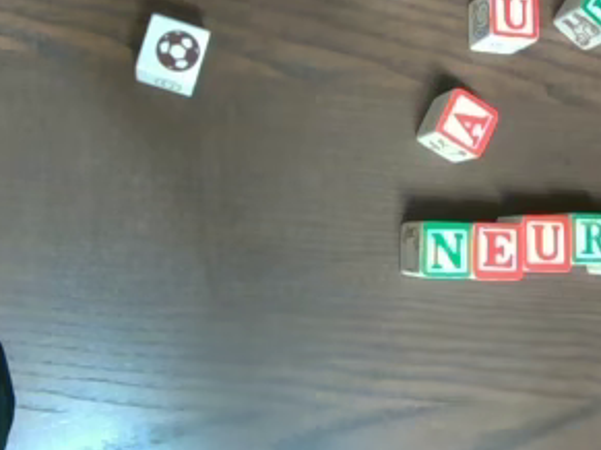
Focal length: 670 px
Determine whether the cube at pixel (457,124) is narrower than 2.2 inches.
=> Yes
